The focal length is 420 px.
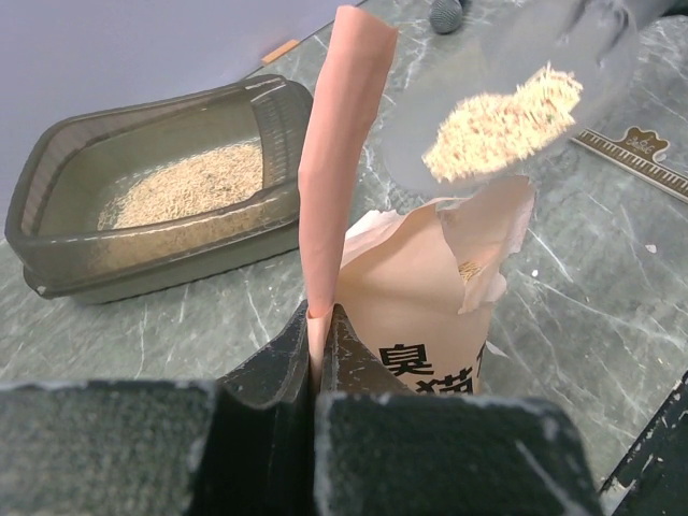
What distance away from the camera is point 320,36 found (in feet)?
2.460

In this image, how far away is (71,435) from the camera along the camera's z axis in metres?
0.032

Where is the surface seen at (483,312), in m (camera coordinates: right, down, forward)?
(0.062, 0.023, 0.186)

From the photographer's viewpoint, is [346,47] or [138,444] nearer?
[138,444]

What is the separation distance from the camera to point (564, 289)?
0.379 metres

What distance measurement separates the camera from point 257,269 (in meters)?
0.468

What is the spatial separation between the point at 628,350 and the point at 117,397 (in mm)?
398

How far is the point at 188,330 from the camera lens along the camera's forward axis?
439 mm

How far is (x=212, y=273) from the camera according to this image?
1.525 feet

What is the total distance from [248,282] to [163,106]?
0.908ft

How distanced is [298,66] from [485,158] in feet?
2.031

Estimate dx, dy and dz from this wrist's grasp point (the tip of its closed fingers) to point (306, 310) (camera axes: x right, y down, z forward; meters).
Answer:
(-0.005, -0.003, -0.020)

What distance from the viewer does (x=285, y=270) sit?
0.459 m

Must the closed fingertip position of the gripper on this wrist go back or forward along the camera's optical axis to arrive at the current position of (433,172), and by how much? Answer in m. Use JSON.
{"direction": "forward", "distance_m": 0.021}

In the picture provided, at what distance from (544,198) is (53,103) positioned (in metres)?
0.653

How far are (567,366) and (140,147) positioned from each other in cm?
58.1

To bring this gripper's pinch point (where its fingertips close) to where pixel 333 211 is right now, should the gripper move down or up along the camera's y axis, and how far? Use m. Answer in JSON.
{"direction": "up", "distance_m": 0.029}

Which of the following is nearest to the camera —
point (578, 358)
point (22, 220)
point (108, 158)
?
point (578, 358)

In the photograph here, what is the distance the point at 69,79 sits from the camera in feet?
1.903

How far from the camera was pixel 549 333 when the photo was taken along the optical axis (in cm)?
35.9

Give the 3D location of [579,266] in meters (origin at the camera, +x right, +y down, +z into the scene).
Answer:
(0.221, 0.005, 0.389)

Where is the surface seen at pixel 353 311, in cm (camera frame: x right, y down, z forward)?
(0.4, 1.9, 15.6)

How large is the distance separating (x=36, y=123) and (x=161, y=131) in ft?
0.595

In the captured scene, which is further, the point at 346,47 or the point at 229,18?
the point at 229,18

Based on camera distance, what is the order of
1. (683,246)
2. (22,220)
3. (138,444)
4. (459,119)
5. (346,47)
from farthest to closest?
1. (22,220)
2. (683,246)
3. (459,119)
4. (346,47)
5. (138,444)

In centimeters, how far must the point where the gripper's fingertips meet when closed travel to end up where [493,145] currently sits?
9.8

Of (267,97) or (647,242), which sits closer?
(647,242)
